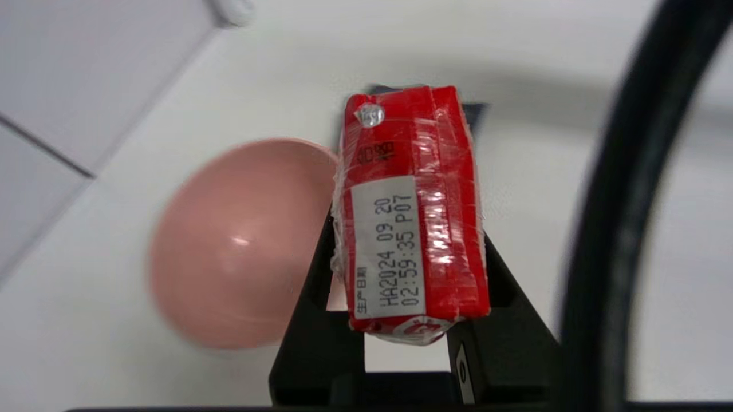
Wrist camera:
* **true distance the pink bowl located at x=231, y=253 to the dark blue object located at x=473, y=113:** 9.7 inches
